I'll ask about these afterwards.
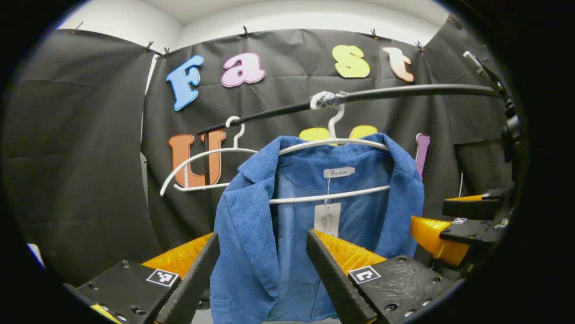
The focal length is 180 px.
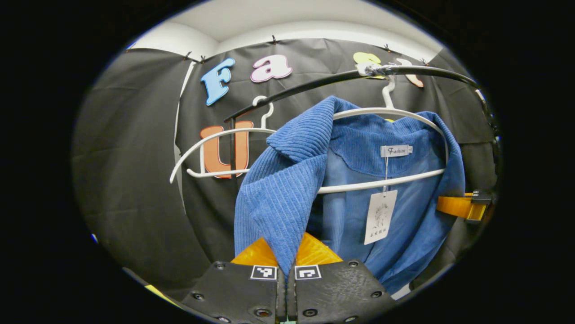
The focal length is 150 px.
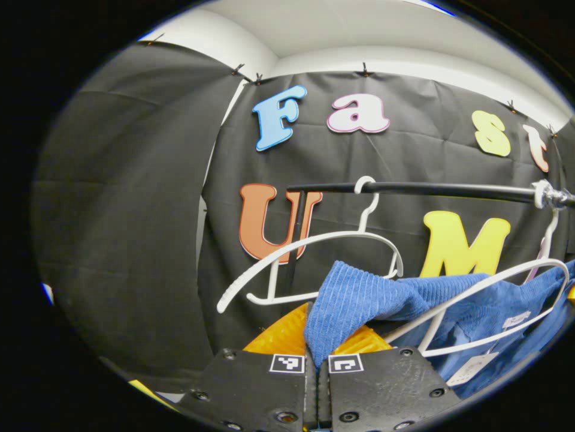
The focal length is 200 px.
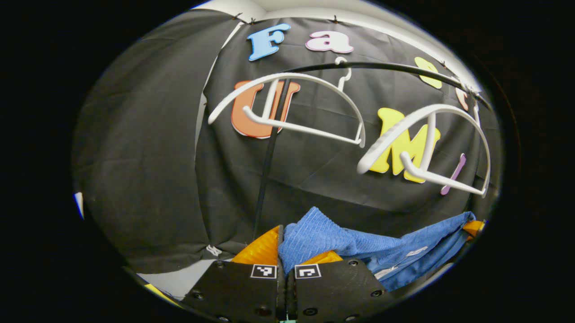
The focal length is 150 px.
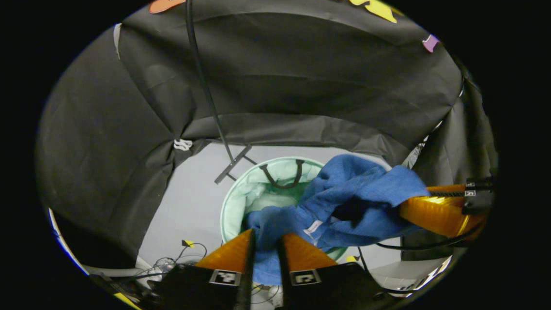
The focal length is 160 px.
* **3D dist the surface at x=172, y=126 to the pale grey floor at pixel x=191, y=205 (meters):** 0.514
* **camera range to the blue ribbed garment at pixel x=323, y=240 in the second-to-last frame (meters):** 0.097
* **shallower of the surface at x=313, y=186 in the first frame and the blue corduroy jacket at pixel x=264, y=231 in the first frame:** blue corduroy jacket at pixel x=264, y=231 in the first frame
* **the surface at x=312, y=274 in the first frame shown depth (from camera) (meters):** 0.280
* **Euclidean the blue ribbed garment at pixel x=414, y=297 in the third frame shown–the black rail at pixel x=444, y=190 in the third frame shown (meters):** 0.140
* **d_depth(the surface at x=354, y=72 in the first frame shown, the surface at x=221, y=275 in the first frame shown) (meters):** 0.450
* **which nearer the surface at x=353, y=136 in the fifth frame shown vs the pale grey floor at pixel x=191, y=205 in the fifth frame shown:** pale grey floor at pixel x=191, y=205 in the fifth frame shown
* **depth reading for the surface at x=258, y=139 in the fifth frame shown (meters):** 0.881
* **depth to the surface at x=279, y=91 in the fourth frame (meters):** 0.507
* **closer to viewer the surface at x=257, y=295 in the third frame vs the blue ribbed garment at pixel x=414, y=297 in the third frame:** blue ribbed garment at pixel x=414, y=297 in the third frame
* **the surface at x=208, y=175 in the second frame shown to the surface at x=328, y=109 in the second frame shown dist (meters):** 0.205
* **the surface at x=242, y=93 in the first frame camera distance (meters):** 0.707
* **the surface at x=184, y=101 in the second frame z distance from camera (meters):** 0.629
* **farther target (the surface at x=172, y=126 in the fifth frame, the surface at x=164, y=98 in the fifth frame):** surface at x=172, y=126 in the fifth frame
